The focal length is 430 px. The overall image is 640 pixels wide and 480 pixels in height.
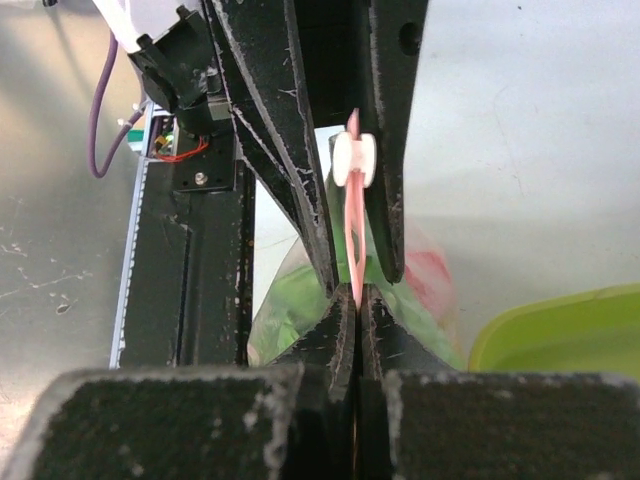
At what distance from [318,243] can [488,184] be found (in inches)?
15.80

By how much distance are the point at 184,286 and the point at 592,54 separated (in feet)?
1.965

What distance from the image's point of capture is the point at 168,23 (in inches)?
16.39

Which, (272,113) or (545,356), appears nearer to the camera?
(272,113)

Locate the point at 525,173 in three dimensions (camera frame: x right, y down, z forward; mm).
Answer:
(244, -79, 488)

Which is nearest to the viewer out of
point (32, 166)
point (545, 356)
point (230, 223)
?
point (545, 356)

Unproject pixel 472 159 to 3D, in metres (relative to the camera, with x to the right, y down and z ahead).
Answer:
(0.184, -0.097, 0.503)

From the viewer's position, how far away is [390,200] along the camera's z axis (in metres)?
0.144

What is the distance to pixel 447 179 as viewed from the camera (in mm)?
496

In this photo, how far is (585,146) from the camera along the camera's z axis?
49.4cm

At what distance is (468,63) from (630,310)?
1.208 ft

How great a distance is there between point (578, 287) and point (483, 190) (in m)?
0.147

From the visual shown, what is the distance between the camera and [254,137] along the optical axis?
17.4 cm

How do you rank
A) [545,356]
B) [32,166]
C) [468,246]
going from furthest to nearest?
[32,166] → [468,246] → [545,356]

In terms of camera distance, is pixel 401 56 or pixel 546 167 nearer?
pixel 401 56

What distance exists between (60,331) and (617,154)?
0.658 metres

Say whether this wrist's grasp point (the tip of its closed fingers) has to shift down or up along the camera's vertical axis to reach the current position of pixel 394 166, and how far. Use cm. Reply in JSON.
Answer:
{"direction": "up", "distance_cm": 4.2}

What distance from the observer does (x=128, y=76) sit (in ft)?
1.983

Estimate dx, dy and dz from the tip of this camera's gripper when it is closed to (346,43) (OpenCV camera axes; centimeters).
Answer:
(-0.4, -9.0, 0.9)

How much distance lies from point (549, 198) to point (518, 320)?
0.190 meters

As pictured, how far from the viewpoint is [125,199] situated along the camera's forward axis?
1.726 feet

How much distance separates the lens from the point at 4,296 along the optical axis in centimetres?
49.2

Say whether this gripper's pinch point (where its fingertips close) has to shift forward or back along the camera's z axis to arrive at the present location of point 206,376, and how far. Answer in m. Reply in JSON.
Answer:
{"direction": "back", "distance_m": 0.113}

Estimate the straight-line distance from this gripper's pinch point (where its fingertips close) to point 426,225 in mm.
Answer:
346

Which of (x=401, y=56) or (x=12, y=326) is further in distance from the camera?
(x=12, y=326)

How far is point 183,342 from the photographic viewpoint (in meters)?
0.451

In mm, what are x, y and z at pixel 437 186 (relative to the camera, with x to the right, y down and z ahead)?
(138, -63, 493)
